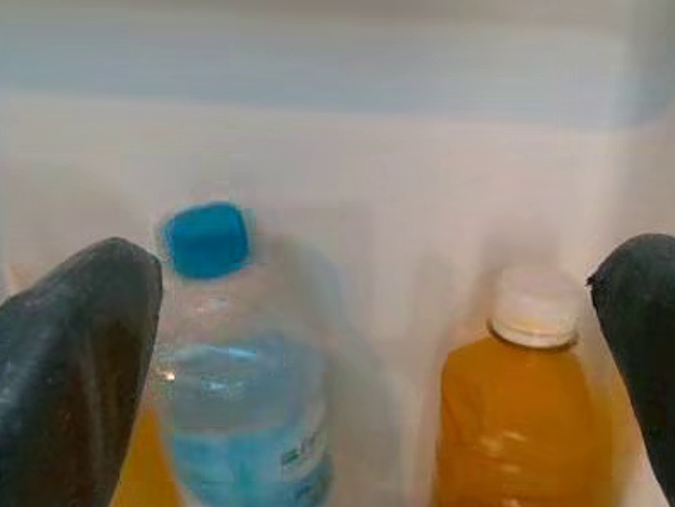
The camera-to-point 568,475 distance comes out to 22 cm.
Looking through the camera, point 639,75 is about 20 cm away.
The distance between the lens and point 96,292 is 8 cm.
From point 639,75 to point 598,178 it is 4 cm.
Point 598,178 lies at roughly 22 cm from the camera.
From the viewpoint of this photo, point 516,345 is 23 cm away.
